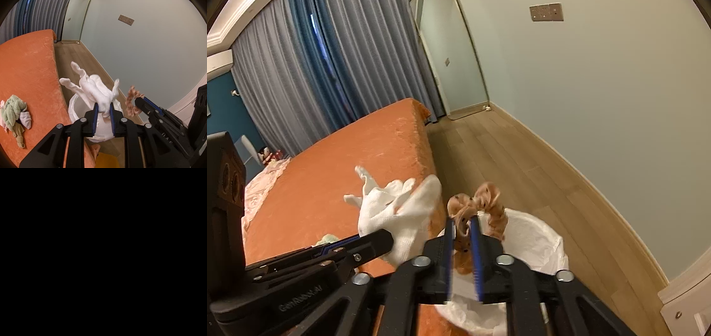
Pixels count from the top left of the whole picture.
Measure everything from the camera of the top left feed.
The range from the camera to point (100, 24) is 110.7 cm.
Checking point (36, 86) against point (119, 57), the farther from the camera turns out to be point (119, 57).
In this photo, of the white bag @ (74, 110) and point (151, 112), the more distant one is the white bag @ (74, 110).
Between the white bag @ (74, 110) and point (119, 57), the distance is 92.0 cm.
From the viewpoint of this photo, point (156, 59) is 64.1 cm away.
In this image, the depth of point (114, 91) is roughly 12.8 cm.
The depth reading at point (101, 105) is 10.6 cm.
